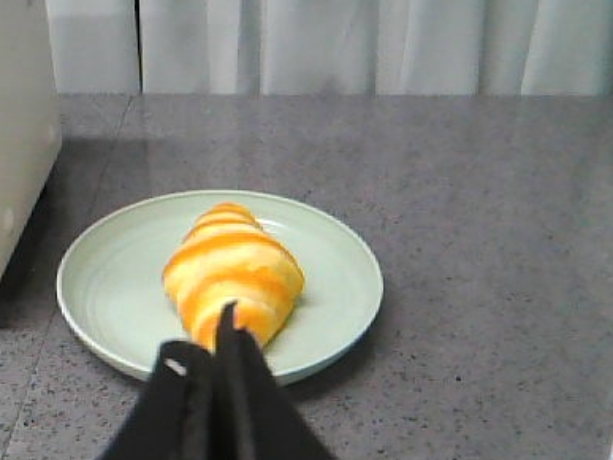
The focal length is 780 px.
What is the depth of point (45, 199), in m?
0.610
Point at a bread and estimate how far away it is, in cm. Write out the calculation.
Location: (228, 260)
Edge pixels: (184, 238), (277, 332)
Size in pixels = sqrt((277 - 184)^2 + (332 - 238)^2) = 132 px
Physical size ≈ 8.0 cm
Distance from the camera = focal length * physical size / size in pixels = 780 * 8.0 / 132 = 47.3 cm
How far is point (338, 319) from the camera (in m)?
0.458
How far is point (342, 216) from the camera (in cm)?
57.8
